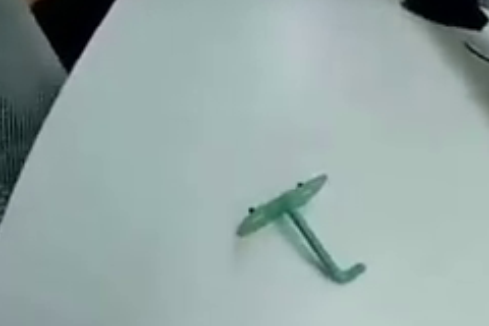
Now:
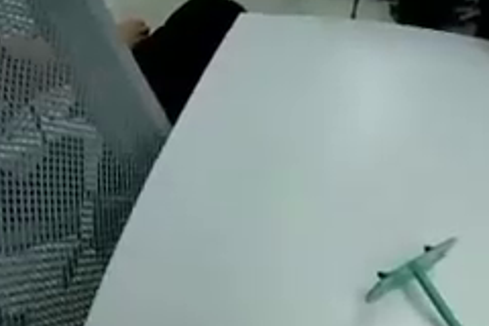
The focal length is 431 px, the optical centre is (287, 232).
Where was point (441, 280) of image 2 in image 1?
[313, 215]
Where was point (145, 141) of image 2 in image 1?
[40, 93]
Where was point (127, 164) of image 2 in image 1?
[23, 115]
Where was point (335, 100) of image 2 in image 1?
[228, 45]
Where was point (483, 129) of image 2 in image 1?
[377, 71]
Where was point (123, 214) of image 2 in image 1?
[21, 166]
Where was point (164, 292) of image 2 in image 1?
[55, 237]
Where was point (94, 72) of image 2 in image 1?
out of view
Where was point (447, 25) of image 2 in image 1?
out of view
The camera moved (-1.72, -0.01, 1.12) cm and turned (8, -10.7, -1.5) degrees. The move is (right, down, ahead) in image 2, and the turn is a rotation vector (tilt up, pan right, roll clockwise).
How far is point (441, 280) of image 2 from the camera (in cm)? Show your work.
In image 1: (313, 215)
Lens distortion: too large to triangulate
Estimated depth ≈ 17.4 cm
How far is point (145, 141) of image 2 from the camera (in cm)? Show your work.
In image 1: (40, 93)
Lens distortion: too large to triangulate
Estimated depth ≈ 24.4 cm
